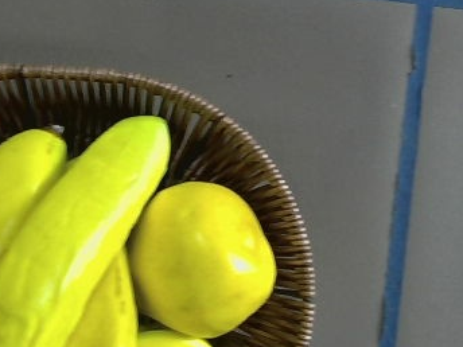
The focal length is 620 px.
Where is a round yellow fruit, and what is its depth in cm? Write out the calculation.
Pixel: (203, 265)
Edge pixels: (184, 182), (218, 336)
Apparent size = √((218 - 184)² + (336 - 182)²) = 158 px
True size ≈ 7.7 cm
Distance from the camera = focal length · true size / apparent size = 620 · 7.7 / 158 = 30.2 cm
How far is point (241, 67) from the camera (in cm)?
36.7
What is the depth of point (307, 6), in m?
0.367
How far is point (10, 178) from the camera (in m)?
0.281
